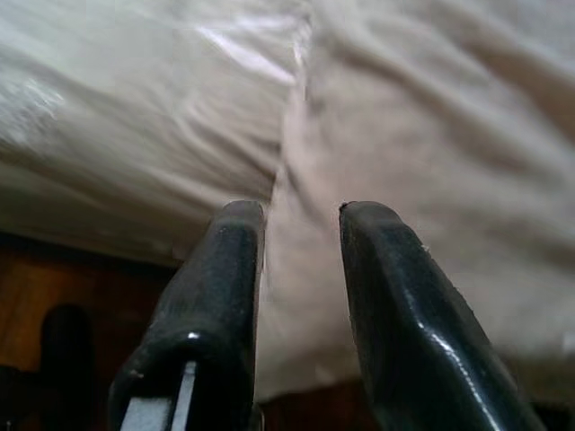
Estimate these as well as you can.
**Question:** dist the point at column 469, row 57 to the point at column 553, row 325? Answer in centimeters. Just the number.
**Answer:** 14.0

**Question:** Is the point at column 73, row 60 nearer the camera than the point at column 553, row 325, or is it the reverse?
**Answer:** point at column 553, row 325

**Question:** Depth estimate for the point at column 469, row 57, please. Answer in centimeters. Just the number.
**Answer:** 18.9

**Question:** Tell me how far into the scene the point at column 391, row 219 sits, measured from the camera. Answer in centimeters. Just the number.
**Answer:** 8.0

**Question:** I'm wondering how far the point at column 332, row 74 is from the point at column 528, row 344. Answer in centimeters. Just the number.
**Answer:** 16.2

**Question:** Roughly how far is the point at column 391, row 219 from the point at column 161, row 227 in the actual scene? Answer in centimeters. Just the number.
**Answer:** 28.0

**Question:** Let me know the depth of the point at column 528, row 344. Answer in centimeters. Just the number.
**Answer:** 17.0

**Question:** Tell me which of the point at column 161, row 227 and the point at column 332, row 74 is more distant from the lens.
**Answer:** point at column 161, row 227

